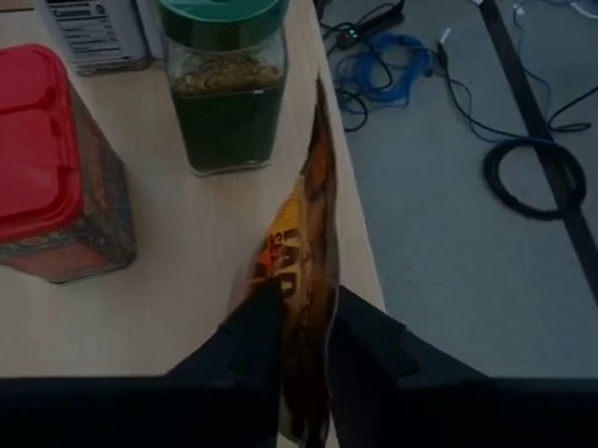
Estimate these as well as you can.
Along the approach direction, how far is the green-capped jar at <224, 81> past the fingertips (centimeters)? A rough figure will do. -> ~5 centimeters
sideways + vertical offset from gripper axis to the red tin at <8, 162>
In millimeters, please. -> 87 millimeters to the left, then 32 millimeters up
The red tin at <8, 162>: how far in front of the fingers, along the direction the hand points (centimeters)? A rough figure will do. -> ~2 centimeters
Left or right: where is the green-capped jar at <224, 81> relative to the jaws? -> Left
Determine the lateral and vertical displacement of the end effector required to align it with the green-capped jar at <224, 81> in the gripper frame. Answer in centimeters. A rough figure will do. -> 2 centimeters to the left, then 5 centimeters up
